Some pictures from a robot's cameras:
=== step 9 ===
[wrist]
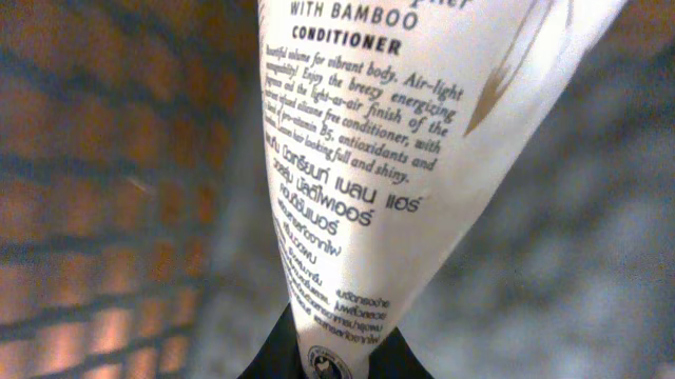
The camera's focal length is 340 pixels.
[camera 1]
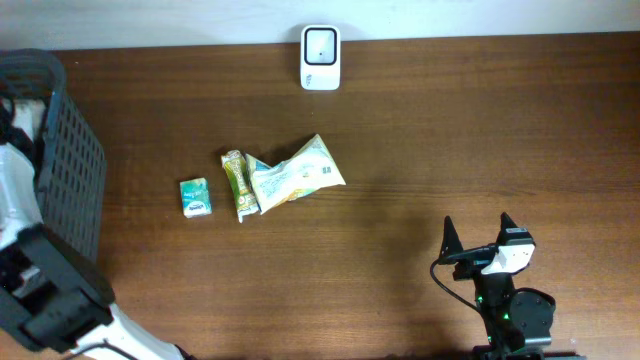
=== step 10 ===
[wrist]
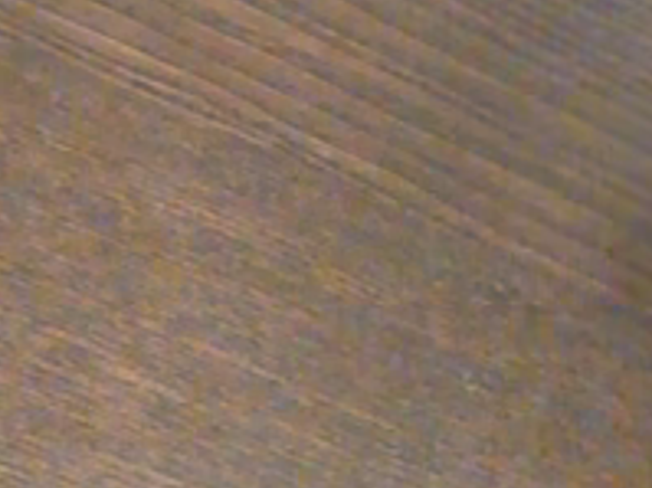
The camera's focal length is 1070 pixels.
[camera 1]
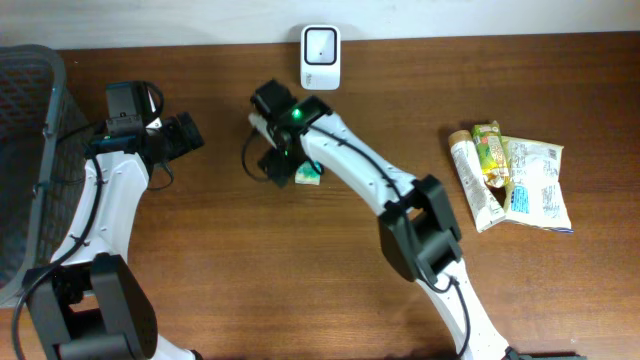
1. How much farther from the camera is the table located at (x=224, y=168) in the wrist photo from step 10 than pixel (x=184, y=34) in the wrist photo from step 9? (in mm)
45 mm
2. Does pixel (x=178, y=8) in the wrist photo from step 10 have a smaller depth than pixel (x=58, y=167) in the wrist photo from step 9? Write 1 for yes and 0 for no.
0
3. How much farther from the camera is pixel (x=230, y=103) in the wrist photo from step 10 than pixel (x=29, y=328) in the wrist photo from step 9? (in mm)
68 mm
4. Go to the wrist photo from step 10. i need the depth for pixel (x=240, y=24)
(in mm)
around 230 mm
